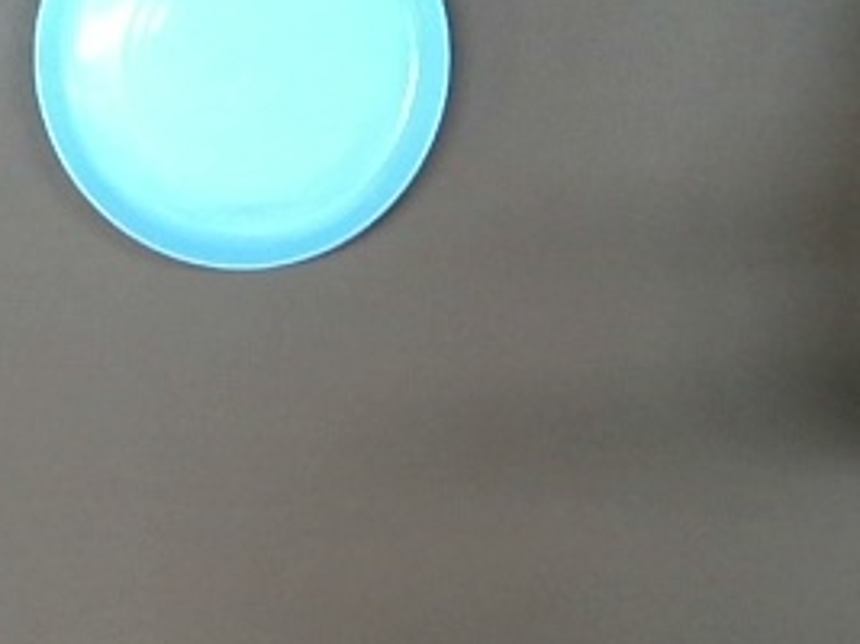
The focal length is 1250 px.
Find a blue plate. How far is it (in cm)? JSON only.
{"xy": [243, 11], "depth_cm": 56.6}
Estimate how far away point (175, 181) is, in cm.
58.2
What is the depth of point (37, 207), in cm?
59.0
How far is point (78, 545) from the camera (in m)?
0.622
